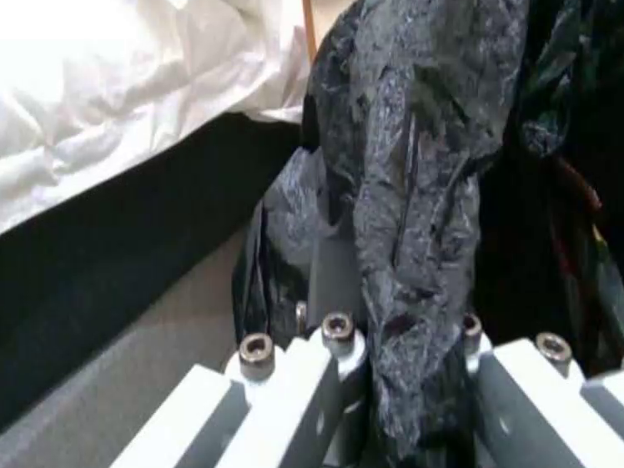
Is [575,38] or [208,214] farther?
[208,214]

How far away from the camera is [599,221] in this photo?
7.30 inches

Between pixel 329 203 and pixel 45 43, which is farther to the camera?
pixel 45 43

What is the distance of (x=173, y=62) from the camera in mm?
399

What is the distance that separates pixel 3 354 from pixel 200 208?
236mm

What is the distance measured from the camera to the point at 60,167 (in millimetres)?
330

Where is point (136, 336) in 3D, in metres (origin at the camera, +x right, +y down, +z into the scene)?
(-0.185, 0.081, 0.441)

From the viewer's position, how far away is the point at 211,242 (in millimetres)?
548

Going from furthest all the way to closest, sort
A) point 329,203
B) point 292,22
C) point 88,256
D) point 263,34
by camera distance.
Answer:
point 292,22
point 263,34
point 88,256
point 329,203

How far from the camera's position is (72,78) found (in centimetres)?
32.3

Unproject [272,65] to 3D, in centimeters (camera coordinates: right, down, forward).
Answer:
(-4.7, -15.2, 49.1)

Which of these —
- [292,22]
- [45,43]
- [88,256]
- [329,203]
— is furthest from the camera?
[292,22]

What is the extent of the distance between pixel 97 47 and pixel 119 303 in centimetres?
18.7

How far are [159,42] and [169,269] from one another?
192mm

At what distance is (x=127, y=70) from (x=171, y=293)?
0.672ft

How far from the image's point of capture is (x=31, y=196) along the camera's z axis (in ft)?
1.026

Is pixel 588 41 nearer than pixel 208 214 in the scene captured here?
Yes

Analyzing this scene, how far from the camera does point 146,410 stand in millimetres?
456

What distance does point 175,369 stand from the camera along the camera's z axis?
0.502m

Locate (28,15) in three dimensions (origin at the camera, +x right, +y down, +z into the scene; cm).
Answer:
(-19.5, -11.3, 29.1)

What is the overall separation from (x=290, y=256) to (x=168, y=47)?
0.308 m

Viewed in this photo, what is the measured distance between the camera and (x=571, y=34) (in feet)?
0.454
